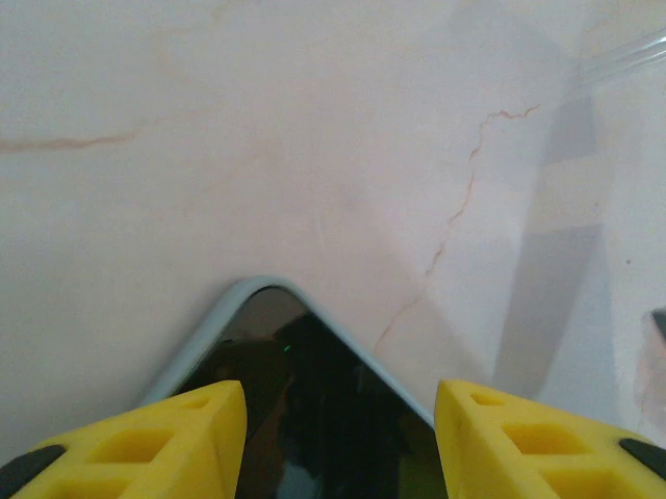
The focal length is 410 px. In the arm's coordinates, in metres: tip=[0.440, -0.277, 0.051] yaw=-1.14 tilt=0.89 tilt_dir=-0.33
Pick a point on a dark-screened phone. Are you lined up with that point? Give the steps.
Dark-screened phone: at (312, 405)
Spot straight below the gripper: (281, 386)
Gap right in the image ≈ 0.010 m
Gap up in the image ≈ -0.007 m
Image right, in the arm's axes = (cos(yaw), sin(yaw)) = (cos(-1.14), sin(-1.14)) = (0.418, -0.909)
Image up, in the arm's axes = (-sin(yaw), cos(yaw)) = (0.909, 0.418)
Move = gap right · image right + gap up · image up = 0.010 · (0.418, -0.909) + (-0.007) · (0.909, 0.418) = (-0.002, -0.012) m
New position = tip + move = (0.440, -0.277) + (-0.002, -0.012) = (0.438, -0.289) m
Length of the move = √((-0.002)² + (-0.012)²) = 0.012 m
Lined up (within 0.02 m)? 0.012 < 0.02, so yes
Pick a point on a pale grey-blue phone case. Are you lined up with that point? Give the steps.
Pale grey-blue phone case: at (255, 282)
Spot straight below the gripper: (281, 386)
Gap right in the image ≈ -0.006 m
Gap up in the image ≈ 0.029 m
Image right, in the arm's axes = (cos(yaw), sin(yaw)) = (cos(-1.14), sin(-1.14)) = (0.418, -0.909)
Image up, in the arm's axes = (-sin(yaw), cos(yaw)) = (0.909, 0.418)
Move = gap right · image right + gap up · image up = -0.006 · (0.418, -0.909) + 0.029 · (0.909, 0.418) = (0.024, 0.018) m
New position = tip + move = (0.440, -0.277) + (0.024, 0.018) = (0.464, -0.259) m
Length of the move = √(0.024² + 0.018²) = 0.030 m
Lined up (within 0.02 m)? 0.030 ≥ 0.02, so no
